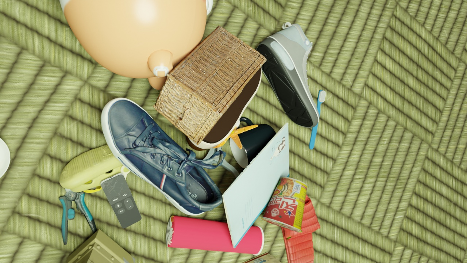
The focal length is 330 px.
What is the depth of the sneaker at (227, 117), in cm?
77.8
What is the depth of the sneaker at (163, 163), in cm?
63.8
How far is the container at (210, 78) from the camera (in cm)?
62.8
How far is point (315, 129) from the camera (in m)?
0.91
